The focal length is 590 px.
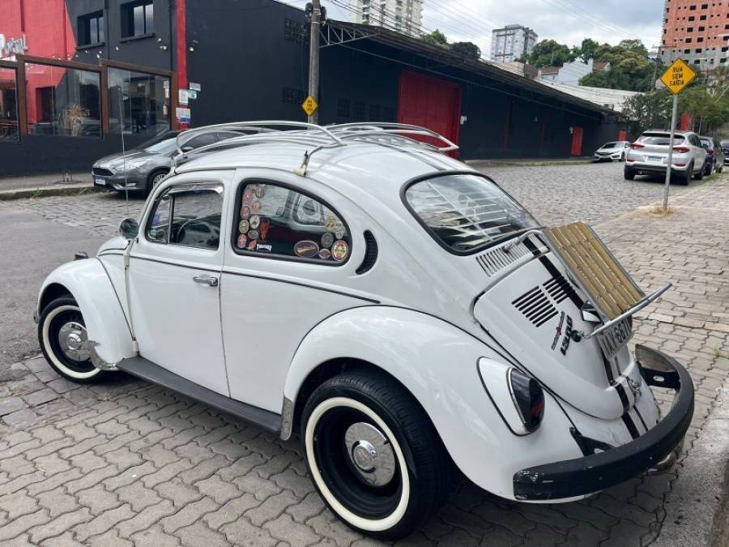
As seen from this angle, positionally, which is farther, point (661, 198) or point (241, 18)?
point (241, 18)

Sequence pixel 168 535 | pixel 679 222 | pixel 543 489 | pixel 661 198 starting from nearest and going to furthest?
pixel 543 489, pixel 168 535, pixel 679 222, pixel 661 198

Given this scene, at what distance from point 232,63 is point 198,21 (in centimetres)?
172

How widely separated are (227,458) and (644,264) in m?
6.37

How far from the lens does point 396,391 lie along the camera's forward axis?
2.51 metres

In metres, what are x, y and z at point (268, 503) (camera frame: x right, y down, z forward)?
(-0.47, 1.13, 2.90)

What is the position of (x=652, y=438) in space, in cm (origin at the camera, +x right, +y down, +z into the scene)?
(122, 70, 250)

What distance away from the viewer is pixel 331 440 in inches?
110

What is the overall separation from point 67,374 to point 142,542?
1.97 m

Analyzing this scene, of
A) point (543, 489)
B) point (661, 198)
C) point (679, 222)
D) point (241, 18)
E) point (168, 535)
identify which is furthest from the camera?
point (241, 18)

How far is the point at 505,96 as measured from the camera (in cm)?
3416

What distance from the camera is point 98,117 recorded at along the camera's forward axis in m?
17.4

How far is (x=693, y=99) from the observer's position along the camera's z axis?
49.9 m

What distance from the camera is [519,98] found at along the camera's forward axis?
35562mm

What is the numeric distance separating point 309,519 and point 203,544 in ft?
1.59

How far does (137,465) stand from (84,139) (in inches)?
643

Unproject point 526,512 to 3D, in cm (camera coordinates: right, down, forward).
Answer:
(79, 116, 288)

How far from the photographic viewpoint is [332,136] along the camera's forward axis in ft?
10.2

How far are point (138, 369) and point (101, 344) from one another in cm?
35

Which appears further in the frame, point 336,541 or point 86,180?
point 86,180

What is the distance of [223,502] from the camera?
2904 millimetres

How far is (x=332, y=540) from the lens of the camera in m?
2.64

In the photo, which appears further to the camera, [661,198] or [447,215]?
[661,198]
